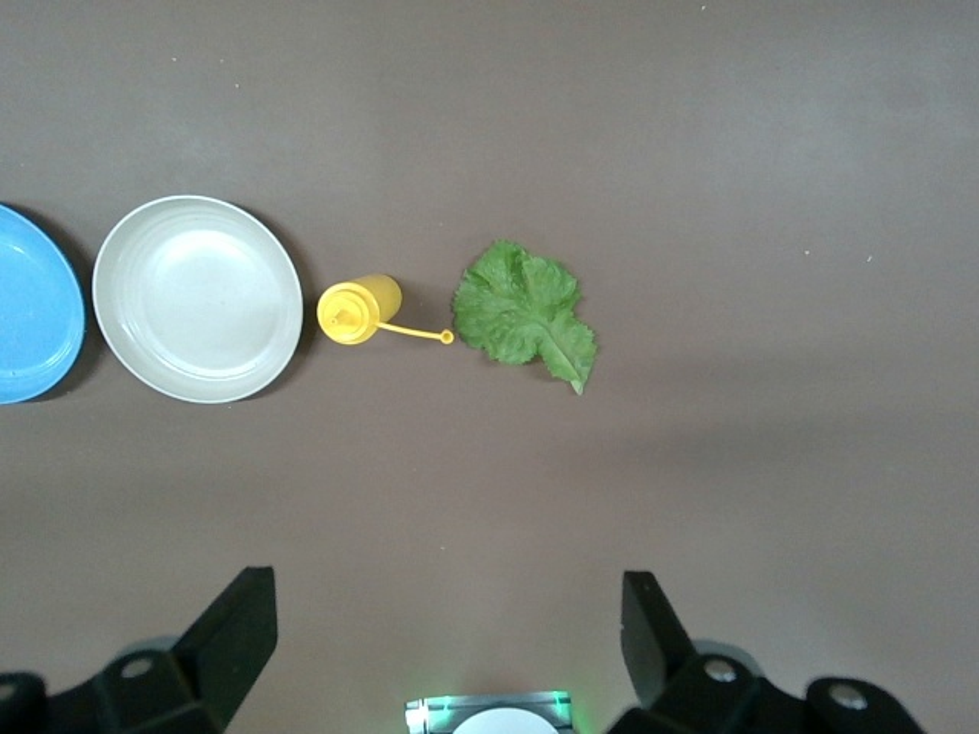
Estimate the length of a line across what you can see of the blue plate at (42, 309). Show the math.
Actual size: about 15.3 cm
Edges: (42, 231), (42, 392)
Apparent size = 392 - 231 = 161 px
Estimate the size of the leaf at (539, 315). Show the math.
Actual size: about 14.1 cm
Edges: (461, 283), (592, 338)
Apparent size = sqrt((592 - 461)^2 + (338 - 283)^2) = 142 px
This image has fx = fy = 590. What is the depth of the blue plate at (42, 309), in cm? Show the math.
Depth = focal length * actual size / apparent size = 590 * 15.3 / 161 = 56.1 cm
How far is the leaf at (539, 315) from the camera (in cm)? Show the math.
Depth = focal length * actual size / apparent size = 590 * 14.1 / 142 = 58.6 cm
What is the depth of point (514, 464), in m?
0.632
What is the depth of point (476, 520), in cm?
64.7
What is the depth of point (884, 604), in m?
0.682
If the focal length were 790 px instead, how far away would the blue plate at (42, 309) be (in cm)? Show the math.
Depth = focal length * actual size / apparent size = 790 * 15.3 / 161 = 75.1 cm
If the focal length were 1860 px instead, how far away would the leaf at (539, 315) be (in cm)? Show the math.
Depth = focal length * actual size / apparent size = 1860 * 14.1 / 142 = 184.7 cm
